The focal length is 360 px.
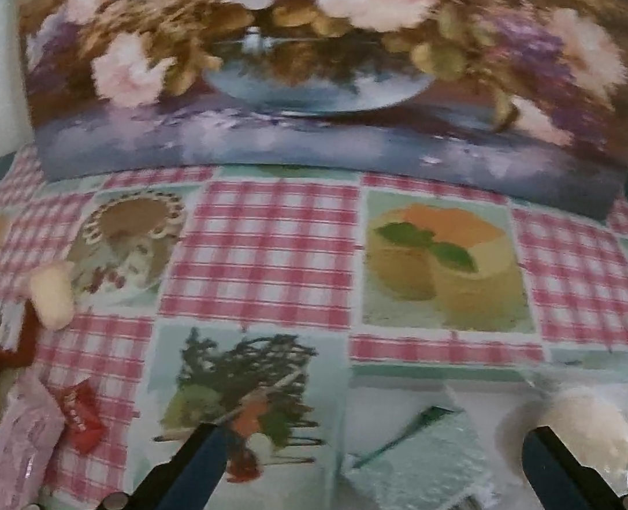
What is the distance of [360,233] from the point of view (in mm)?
246

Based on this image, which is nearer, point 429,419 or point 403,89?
point 429,419

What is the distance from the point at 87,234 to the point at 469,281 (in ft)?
1.013

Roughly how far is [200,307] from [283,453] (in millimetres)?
104

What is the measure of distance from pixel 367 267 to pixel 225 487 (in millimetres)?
158

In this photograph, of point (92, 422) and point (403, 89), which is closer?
point (92, 422)

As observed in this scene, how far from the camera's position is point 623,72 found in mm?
174

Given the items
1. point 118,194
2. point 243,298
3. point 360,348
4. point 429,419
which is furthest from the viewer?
point 118,194

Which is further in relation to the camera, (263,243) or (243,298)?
(263,243)

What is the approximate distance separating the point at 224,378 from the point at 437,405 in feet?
0.386

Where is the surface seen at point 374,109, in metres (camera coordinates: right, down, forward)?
(0.041, -0.112, 0.252)

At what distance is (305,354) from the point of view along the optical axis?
19.4 cm

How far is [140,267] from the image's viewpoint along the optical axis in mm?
239

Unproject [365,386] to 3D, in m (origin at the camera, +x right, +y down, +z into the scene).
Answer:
(0.026, 0.067, 0.171)

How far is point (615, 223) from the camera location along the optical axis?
260 millimetres

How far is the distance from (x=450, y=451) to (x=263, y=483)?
3.77 inches

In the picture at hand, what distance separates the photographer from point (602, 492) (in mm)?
47

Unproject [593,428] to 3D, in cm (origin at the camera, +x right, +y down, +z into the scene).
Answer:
(13.2, 7.8, 11.5)

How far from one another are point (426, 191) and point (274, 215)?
4.73 inches

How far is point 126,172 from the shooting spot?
312 millimetres

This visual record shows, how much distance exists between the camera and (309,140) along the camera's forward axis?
27.6 cm

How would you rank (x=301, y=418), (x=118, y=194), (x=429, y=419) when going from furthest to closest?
1. (x=118, y=194)
2. (x=301, y=418)
3. (x=429, y=419)

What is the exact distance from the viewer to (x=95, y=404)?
175mm
